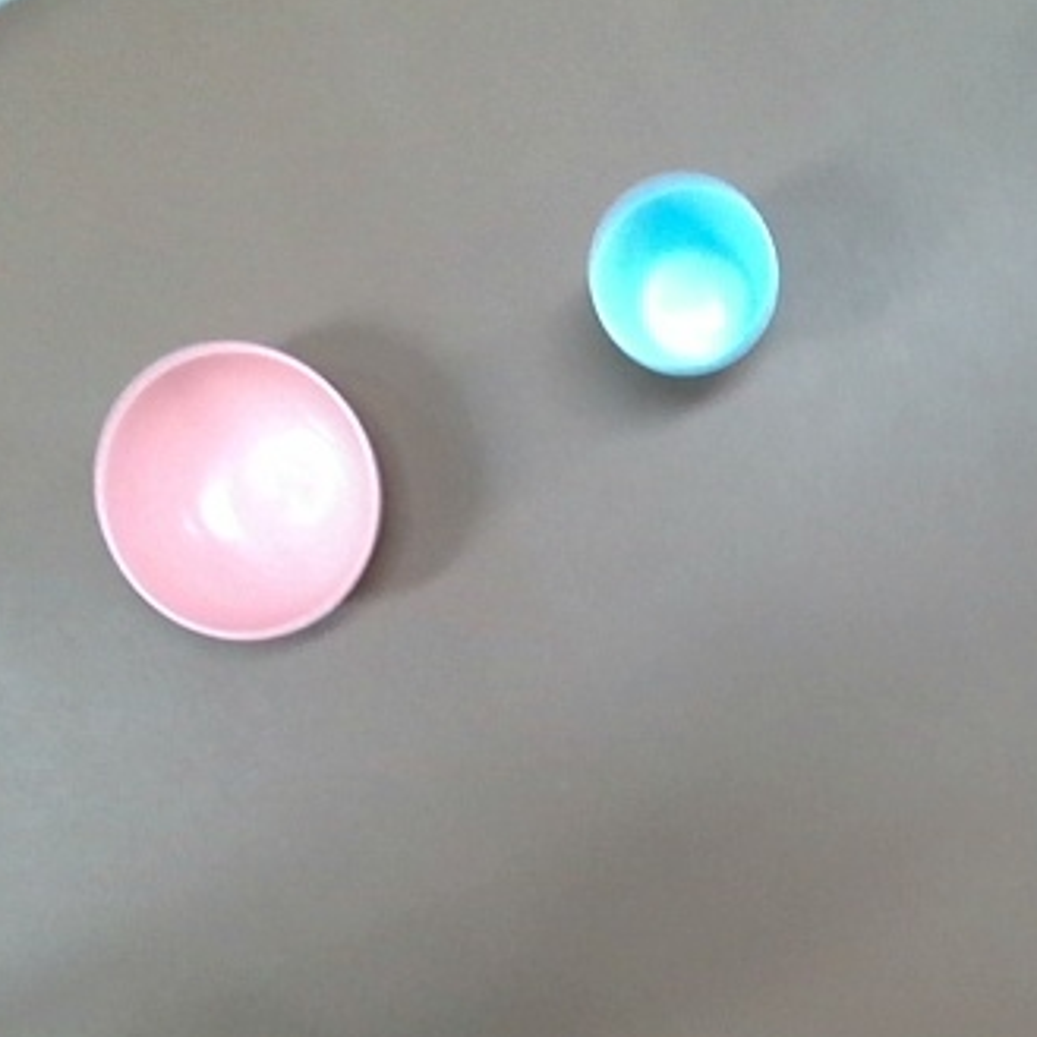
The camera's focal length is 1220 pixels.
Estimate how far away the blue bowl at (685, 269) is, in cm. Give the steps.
Actual size: about 8.5 cm
Opposite edges: (683, 174), (683, 373)
Apparent size = 373 - 174 = 199 px
Distance = focal length * actual size / apparent size = 1220 * 8.5 / 199 = 52.1 cm
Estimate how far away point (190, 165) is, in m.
0.58
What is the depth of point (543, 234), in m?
0.57
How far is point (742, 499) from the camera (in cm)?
58.5
